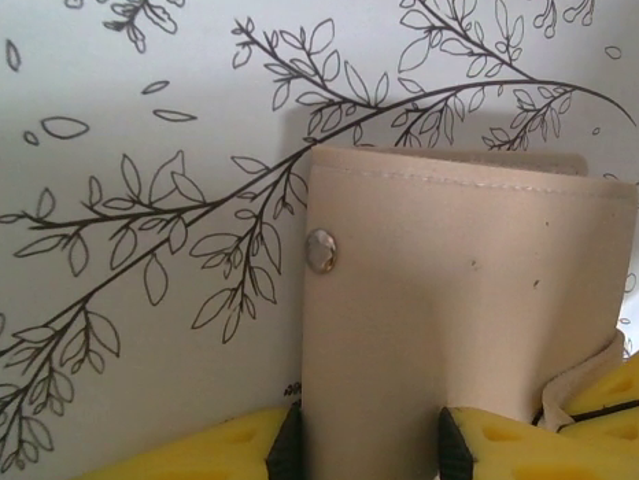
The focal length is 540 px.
(1) What distance separates point column 451, row 342 from the camera?
[A] 5.0 centimetres [B] 8.8 centimetres
Solution: [B] 8.8 centimetres
(2) What distance separates point column 298, row 168 from the camera?
[A] 41.2 centimetres [B] 89.0 centimetres [C] 8.8 centimetres [D] 19.0 centimetres
Solution: [C] 8.8 centimetres
(3) What distance separates the tan folding wallet at column 466, row 317 from the camera?
[A] 5.0 centimetres [B] 8.8 centimetres
Solution: [B] 8.8 centimetres
(4) What distance separates point column 635, row 332 from the camera?
[A] 31.9 centimetres [B] 66.9 centimetres [C] 15.2 centimetres
Solution: [C] 15.2 centimetres
(5) What distance separates point column 388, row 421 from the camera?
[A] 17.8 centimetres [B] 8.7 centimetres [C] 4.2 centimetres [D] 36.4 centimetres
Solution: [B] 8.7 centimetres
